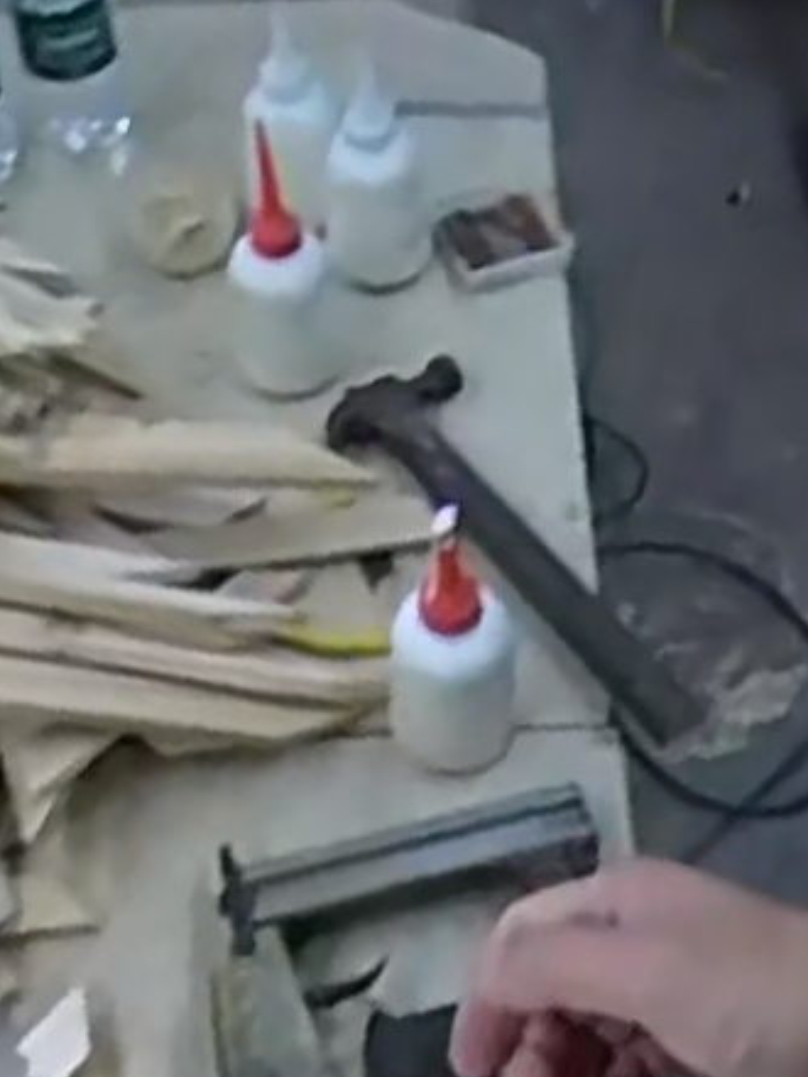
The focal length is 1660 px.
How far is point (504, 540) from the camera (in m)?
0.87
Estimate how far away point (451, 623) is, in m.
0.74
